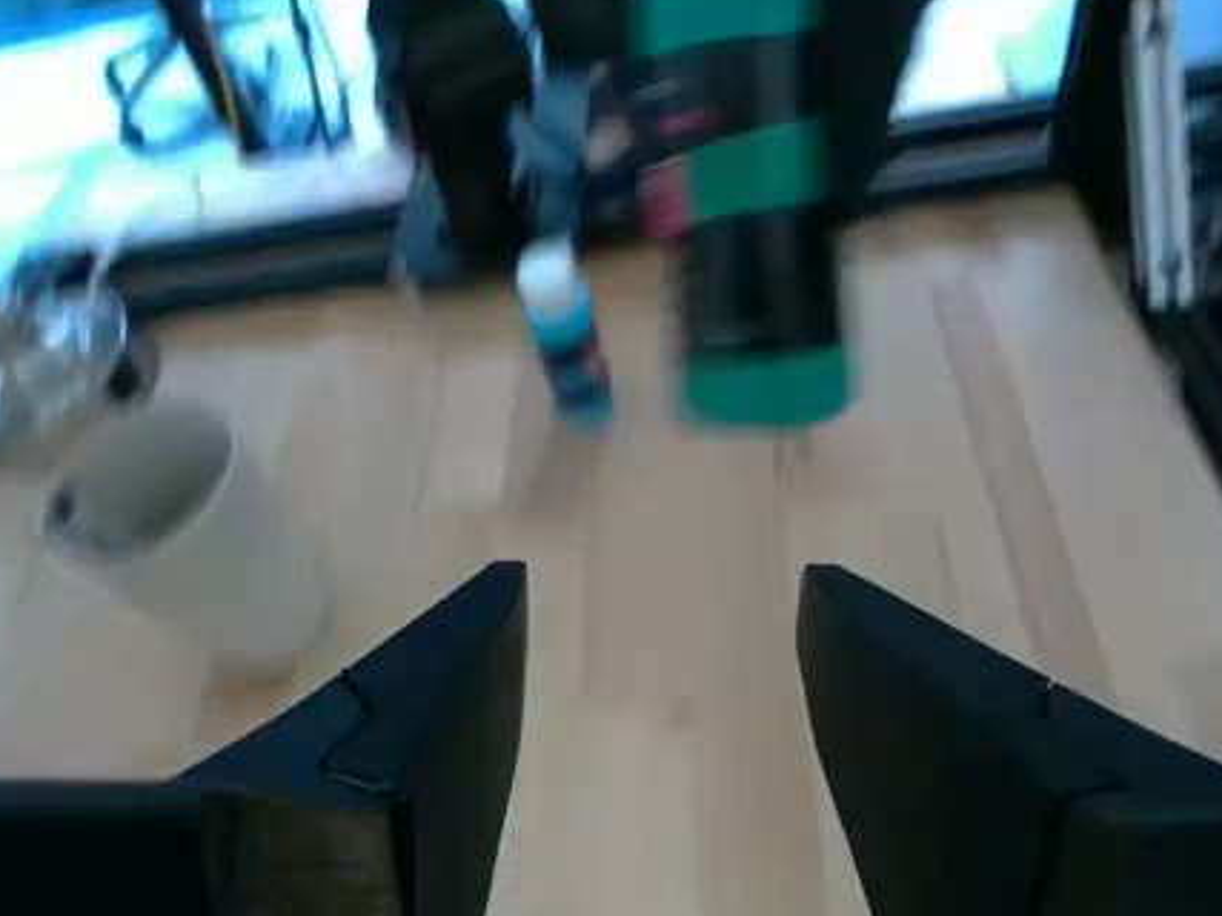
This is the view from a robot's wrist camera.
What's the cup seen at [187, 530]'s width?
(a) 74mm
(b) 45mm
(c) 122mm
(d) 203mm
(a) 74mm
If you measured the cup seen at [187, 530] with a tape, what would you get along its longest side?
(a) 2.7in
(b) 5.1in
(b) 5.1in
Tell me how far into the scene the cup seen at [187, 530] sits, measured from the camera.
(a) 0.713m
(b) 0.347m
(b) 0.347m
